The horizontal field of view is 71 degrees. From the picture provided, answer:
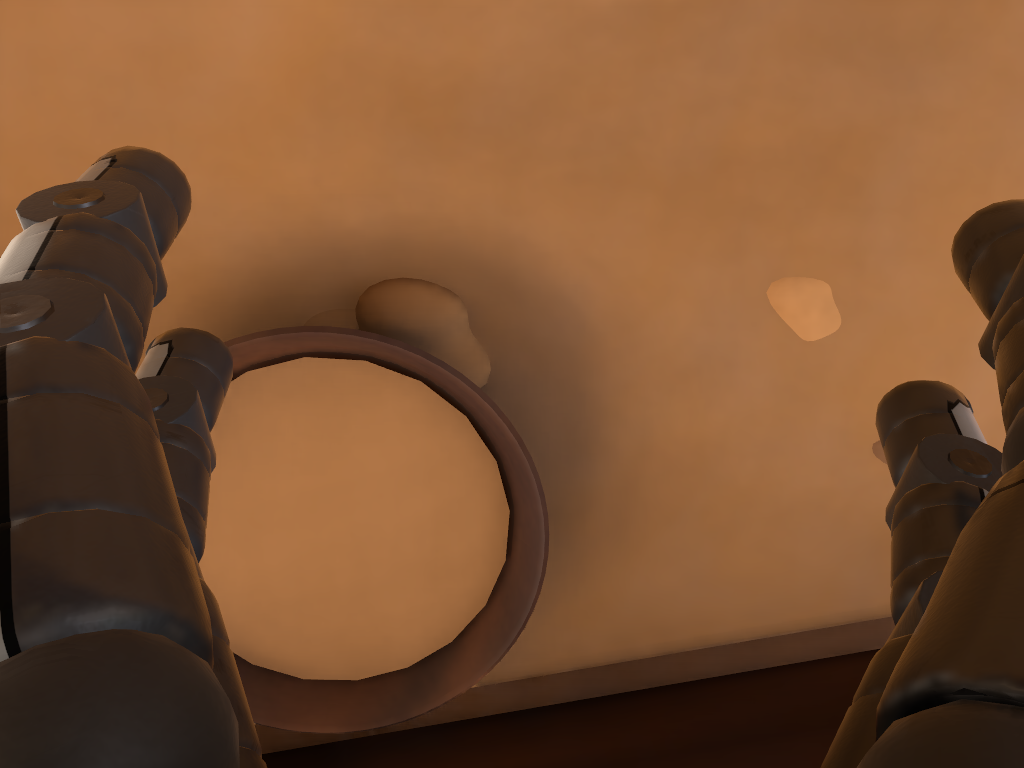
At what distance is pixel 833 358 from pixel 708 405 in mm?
40

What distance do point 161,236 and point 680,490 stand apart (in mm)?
166

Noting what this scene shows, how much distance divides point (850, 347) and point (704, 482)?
6.0cm

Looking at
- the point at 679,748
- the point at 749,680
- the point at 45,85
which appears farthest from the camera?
the point at 749,680

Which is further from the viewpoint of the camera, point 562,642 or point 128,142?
point 562,642

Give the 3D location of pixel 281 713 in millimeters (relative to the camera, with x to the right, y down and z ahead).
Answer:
(-67, 95, 206)

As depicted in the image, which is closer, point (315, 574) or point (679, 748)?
point (315, 574)

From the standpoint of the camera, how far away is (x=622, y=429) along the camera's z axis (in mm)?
218

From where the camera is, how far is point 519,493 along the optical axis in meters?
0.198

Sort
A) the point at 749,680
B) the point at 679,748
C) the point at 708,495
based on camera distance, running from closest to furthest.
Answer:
the point at 708,495, the point at 679,748, the point at 749,680

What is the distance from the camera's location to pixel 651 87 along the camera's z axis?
192 millimetres

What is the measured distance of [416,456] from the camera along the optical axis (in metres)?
0.196

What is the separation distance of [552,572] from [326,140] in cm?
14.6

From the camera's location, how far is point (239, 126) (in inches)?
7.38

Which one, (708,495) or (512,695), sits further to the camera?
(512,695)

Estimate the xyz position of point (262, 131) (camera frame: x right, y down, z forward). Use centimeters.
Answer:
(-6.6, -6.7, 18.8)

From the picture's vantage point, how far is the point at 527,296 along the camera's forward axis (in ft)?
0.672

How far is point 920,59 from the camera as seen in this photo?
0.641 feet

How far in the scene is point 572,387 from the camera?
213mm

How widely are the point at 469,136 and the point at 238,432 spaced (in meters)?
0.101

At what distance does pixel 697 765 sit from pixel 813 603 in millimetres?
69

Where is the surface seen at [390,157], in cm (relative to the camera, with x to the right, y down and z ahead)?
(-3.3, -6.1, 19.2)

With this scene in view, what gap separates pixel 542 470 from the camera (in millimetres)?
219
